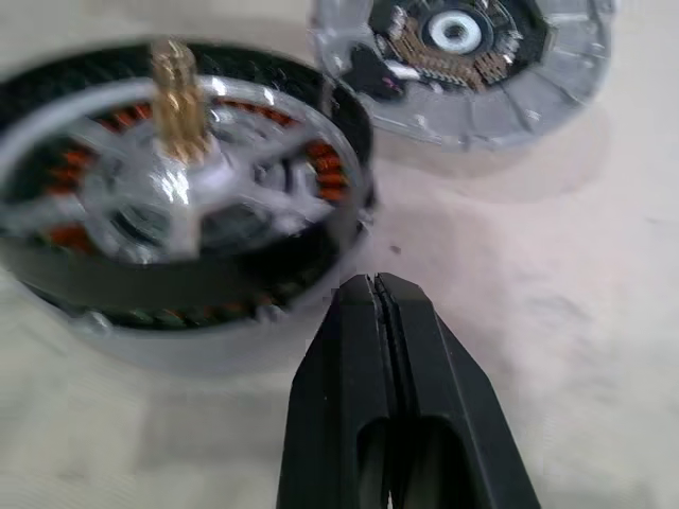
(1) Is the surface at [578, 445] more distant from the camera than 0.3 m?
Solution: no
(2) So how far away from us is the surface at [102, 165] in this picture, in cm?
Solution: about 10.5 cm
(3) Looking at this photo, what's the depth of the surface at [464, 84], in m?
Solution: about 0.131 m
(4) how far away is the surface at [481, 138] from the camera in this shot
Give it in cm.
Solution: about 12.2 cm
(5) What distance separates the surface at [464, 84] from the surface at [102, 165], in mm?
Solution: about 107 mm
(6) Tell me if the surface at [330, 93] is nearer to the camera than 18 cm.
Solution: yes
